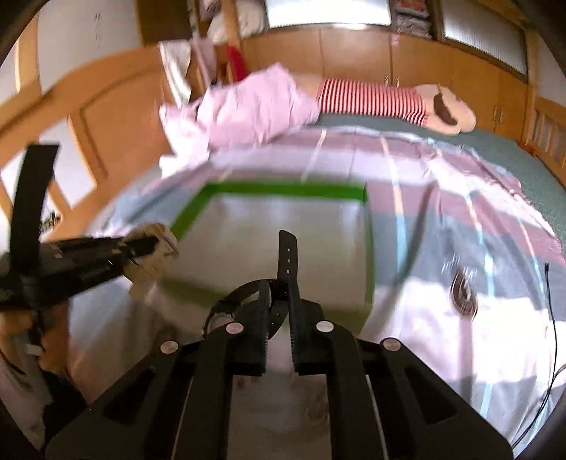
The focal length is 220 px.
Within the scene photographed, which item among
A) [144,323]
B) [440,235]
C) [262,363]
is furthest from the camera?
[440,235]

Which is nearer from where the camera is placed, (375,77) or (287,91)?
(287,91)

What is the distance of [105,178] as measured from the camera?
469mm

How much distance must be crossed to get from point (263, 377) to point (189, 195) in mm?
426

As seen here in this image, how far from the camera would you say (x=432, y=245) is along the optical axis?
26.9 centimetres

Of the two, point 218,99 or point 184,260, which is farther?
point 218,99

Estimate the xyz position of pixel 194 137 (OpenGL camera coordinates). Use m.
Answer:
(-0.251, 0.272, -0.567)

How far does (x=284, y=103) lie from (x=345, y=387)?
0.78m

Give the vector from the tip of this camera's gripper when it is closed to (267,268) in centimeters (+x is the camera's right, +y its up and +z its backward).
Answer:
(-1.9, -1.7, -17.6)

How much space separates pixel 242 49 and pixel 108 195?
3.560 feet

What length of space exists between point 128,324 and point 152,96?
0.71 meters

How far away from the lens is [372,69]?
856 mm

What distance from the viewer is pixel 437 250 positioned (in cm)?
26.9

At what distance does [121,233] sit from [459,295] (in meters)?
0.65

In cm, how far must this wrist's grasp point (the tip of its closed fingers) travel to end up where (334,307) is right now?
7.4

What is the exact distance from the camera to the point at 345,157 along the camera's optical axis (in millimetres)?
533

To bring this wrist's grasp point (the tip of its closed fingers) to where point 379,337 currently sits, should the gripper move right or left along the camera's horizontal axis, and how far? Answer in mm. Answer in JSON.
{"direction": "right", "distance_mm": 111}

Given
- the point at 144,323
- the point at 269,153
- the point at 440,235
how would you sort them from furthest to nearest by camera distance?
the point at 269,153, the point at 440,235, the point at 144,323

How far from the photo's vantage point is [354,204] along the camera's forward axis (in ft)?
1.09

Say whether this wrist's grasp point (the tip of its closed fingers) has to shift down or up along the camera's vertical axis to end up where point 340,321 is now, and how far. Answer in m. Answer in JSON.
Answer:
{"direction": "down", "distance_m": 0.053}

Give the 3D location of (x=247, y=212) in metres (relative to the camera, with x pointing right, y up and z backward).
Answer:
(-0.059, 0.032, -0.400)

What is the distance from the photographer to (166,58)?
1.718ft

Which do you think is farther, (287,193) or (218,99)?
(218,99)

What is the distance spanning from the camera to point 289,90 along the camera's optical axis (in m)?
0.68

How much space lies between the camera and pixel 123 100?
1.476 feet

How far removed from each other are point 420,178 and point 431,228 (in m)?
0.20

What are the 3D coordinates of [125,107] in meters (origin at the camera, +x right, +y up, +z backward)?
(-0.479, 0.380, -0.465)
